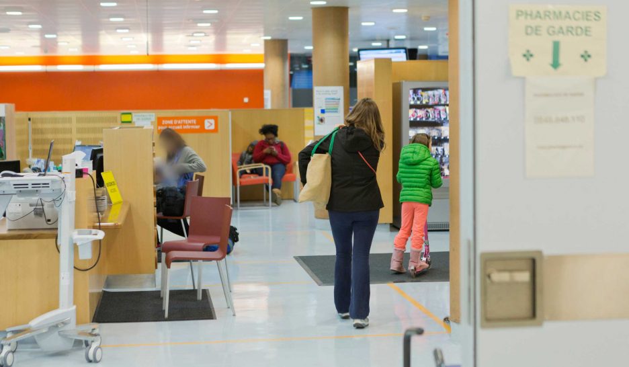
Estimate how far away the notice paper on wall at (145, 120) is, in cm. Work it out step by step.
Opposite edges: (132, 119), (155, 119)
Physical size ≈ 36.5 cm
Apparent size = 155 - 132 = 23 px
Focal length ≈ 760 px
Depth = focal length · physical size / apparent size = 760 · 36.5 / 23 = 1206.1 cm
